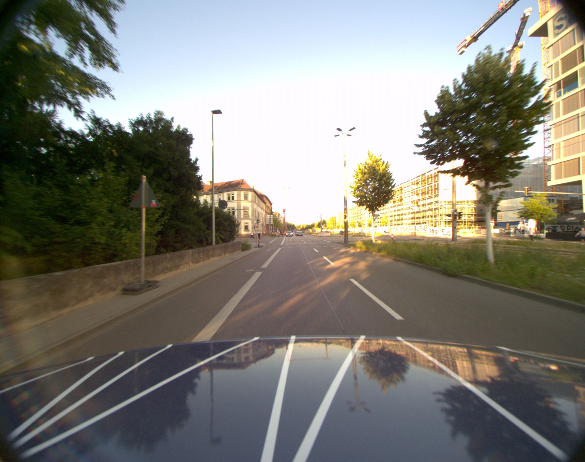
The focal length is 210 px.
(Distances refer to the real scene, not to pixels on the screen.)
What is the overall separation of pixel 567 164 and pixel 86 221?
52808mm

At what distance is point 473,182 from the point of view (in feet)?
21.0

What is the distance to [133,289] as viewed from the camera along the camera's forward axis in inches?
205

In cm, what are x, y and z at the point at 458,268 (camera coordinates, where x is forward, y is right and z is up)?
(628, 504, -106)

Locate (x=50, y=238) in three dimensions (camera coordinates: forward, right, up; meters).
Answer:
(4.92, -5.82, -0.11)

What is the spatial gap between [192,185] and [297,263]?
6.68 metres

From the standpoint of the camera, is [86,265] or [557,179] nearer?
[86,265]

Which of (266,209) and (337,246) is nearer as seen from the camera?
(337,246)

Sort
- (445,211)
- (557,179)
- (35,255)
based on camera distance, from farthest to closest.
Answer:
(445,211), (557,179), (35,255)

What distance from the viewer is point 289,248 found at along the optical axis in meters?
20.4

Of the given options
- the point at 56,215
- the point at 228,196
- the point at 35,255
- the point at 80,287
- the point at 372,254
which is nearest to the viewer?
the point at 80,287

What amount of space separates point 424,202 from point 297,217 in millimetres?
44917

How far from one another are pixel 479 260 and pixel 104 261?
433 inches

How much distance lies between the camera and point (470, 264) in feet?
21.4

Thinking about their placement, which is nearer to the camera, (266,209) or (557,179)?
(557,179)

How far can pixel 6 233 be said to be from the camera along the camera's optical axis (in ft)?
15.4

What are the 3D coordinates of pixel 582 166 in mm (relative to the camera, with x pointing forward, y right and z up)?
(28506, 40102, 9297)

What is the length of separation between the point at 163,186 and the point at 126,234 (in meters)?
3.33

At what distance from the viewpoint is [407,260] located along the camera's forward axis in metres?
9.38

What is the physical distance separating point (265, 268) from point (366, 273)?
4545 mm

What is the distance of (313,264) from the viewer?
33.5ft

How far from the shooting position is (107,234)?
5677 millimetres

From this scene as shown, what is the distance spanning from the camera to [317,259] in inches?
467
